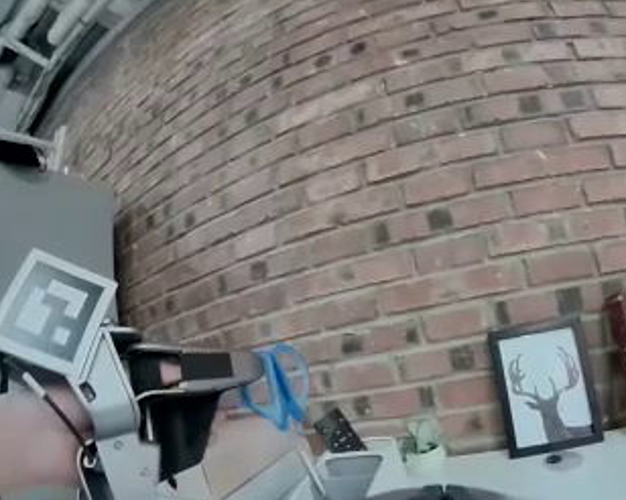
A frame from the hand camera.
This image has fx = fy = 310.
Of point (208,413) and the container near (342,474), the one with the larger depth is the container near (342,474).
Comparing how far the scissors near (277,389) and point (265,494) are from the camera, the nearer is the scissors near (277,389).
In this image, the depth of point (588,299) is roughly 34.3 centimetres.
The direct distance between the scissors near (277,389) and the container near (342,474) works out to 15.4 centimetres.
Taking depth into account, point (588,299) and point (265,494) are 61.2 centimetres apart.
